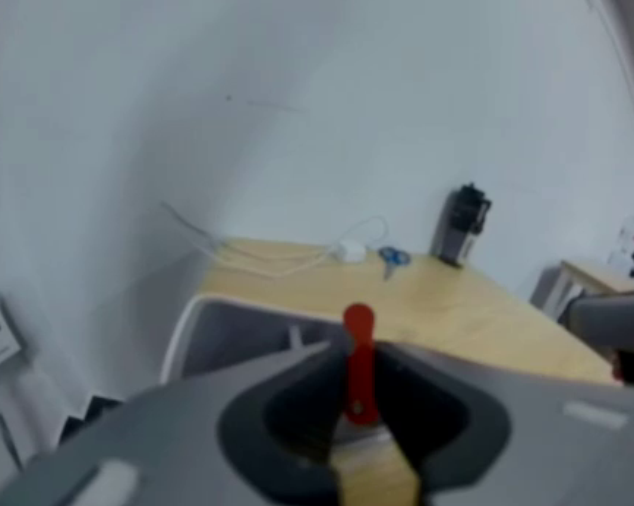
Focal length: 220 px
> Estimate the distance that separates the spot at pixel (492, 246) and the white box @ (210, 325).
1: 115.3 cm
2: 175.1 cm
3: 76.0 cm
3
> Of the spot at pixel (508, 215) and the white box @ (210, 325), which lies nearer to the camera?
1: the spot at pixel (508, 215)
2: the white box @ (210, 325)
2
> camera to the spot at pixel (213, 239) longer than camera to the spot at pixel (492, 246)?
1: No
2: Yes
1
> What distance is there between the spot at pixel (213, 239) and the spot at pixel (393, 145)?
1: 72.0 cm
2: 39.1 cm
2
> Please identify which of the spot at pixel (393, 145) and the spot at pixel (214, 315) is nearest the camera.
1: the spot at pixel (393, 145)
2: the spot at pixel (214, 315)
2
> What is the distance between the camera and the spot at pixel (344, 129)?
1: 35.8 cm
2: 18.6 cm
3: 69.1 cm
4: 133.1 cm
1
